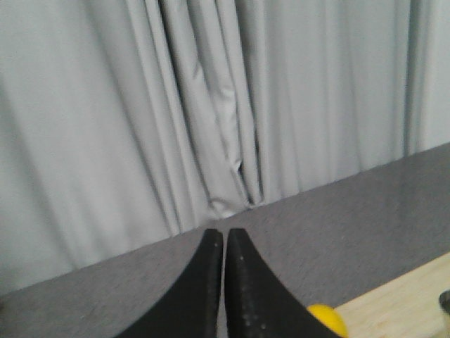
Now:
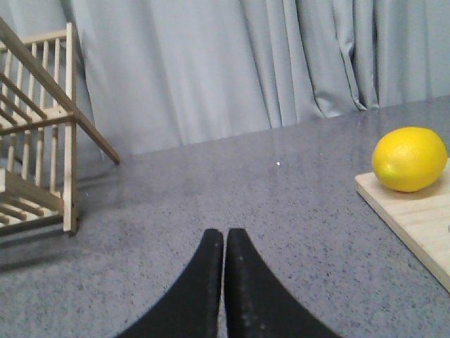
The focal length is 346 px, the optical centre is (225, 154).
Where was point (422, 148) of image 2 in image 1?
out of view
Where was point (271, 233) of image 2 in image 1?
out of view
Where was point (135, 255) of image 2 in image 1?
out of view
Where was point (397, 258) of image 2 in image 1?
out of view
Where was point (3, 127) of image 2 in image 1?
out of view
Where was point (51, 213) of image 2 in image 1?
out of view
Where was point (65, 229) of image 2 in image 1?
out of view
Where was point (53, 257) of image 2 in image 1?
out of view
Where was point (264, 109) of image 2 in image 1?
[163, 220]
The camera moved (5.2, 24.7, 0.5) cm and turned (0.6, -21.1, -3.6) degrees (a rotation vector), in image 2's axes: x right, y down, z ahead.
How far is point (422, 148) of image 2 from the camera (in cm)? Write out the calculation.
In image 1: out of view, so can't triangulate
Depth: about 34.3 cm
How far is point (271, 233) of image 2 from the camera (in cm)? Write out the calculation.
In image 1: out of view, so can't triangulate
Depth: about 38.0 cm
